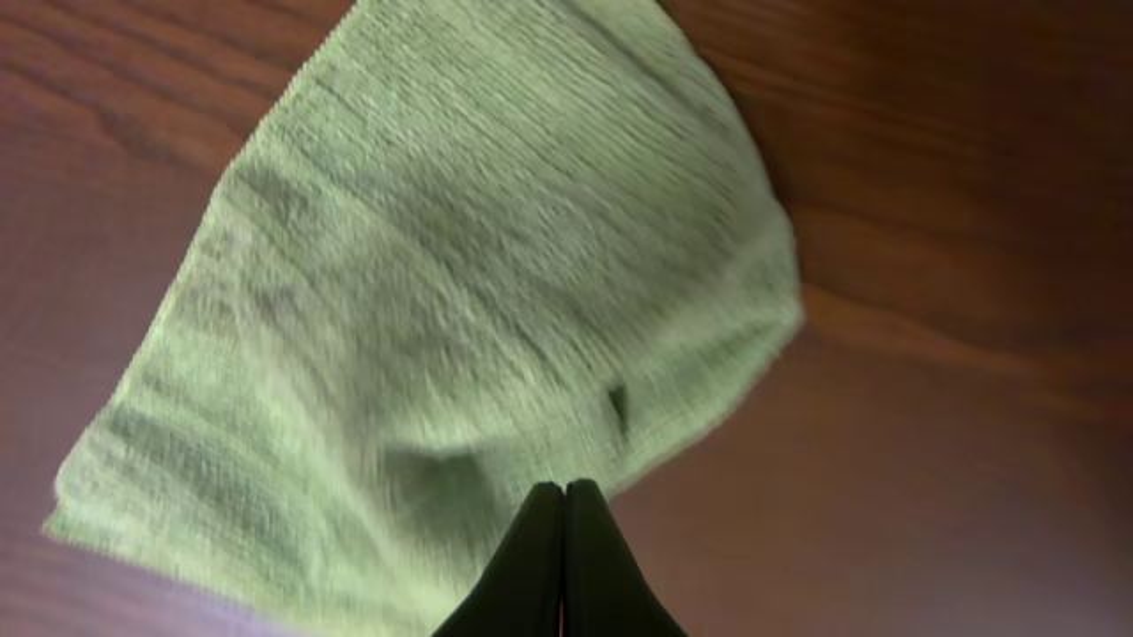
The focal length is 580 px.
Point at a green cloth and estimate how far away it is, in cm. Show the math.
Position in the image: (478, 310)
Edges: (226, 174), (634, 476)
Span in pixels = √((634 - 226)² + (476 - 174)²) = 508 px
True span ≈ 18.0 cm
Depth = focal length · true span / span in pixels = 580 · 18.0 / 508 = 20.6 cm
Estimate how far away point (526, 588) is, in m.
0.06
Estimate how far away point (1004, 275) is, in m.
0.21
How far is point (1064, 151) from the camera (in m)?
0.20
